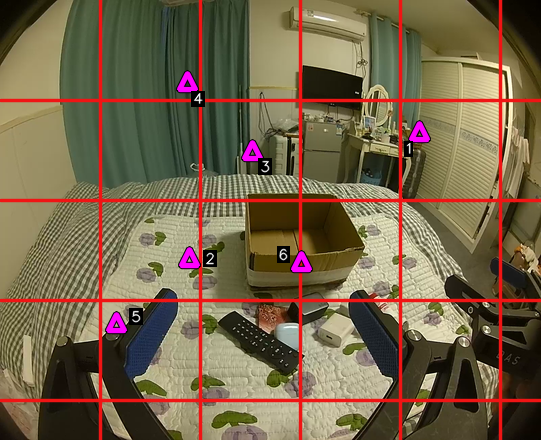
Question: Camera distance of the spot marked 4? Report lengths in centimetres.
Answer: 177.3

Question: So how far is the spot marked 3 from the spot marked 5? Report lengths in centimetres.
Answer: 229.9

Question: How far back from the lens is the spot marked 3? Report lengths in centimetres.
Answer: 229.9

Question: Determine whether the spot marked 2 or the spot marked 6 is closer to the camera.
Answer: spot marked 6

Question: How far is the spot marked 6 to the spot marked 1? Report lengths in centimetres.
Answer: 294.2

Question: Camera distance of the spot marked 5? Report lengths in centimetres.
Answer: 29.4

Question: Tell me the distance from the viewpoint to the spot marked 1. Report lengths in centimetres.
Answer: 194.8

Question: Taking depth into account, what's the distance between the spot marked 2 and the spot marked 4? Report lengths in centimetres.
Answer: 228.1

